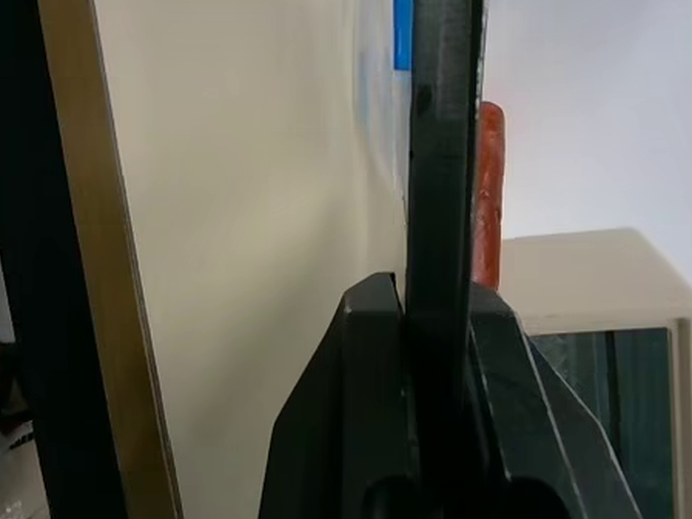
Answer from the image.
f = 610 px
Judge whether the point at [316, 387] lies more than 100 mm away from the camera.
Nope.

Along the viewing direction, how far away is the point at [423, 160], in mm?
62 mm.

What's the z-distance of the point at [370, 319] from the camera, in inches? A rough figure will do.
3 in.

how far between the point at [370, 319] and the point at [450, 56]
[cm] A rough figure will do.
3 cm.

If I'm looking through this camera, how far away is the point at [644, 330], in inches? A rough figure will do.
15 in.

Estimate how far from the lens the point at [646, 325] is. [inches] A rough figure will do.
15 in.

